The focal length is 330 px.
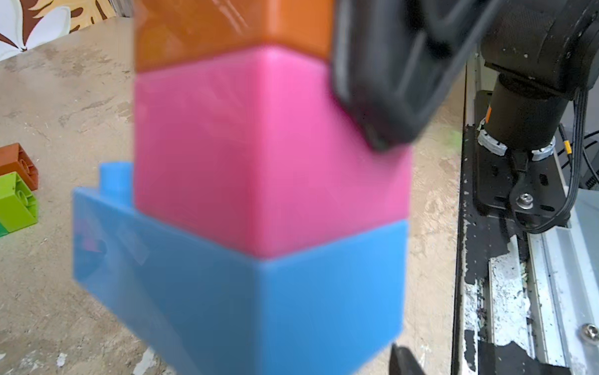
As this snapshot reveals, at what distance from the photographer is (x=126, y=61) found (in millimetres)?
556

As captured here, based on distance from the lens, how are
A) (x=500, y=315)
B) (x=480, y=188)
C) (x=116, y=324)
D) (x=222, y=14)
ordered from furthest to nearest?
(x=480, y=188), (x=116, y=324), (x=500, y=315), (x=222, y=14)

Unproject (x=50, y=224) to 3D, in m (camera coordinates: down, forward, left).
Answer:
(0.028, 0.304, 0.203)

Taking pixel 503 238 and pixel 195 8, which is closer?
pixel 195 8

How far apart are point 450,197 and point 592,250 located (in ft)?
0.36

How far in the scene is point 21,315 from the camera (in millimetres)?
247

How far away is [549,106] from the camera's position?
25.9cm

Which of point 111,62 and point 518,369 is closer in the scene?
point 518,369

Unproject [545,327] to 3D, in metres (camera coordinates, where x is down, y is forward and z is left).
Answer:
(0.083, 0.197, -0.155)

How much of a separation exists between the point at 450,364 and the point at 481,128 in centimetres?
22.8

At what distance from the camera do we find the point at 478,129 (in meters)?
0.34

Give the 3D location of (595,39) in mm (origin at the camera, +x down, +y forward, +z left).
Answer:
(-86, 183, -182)

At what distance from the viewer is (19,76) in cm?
53.6

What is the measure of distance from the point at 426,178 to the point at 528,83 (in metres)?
0.11

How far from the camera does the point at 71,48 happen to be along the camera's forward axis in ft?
2.00

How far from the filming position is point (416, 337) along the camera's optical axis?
0.674 feet

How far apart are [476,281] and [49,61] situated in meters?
0.67

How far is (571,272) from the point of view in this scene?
221mm

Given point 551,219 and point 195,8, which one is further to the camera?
point 551,219

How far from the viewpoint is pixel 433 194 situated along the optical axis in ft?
0.95

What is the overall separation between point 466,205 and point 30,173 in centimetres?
40.1

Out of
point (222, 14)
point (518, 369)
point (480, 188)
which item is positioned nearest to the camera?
point (222, 14)
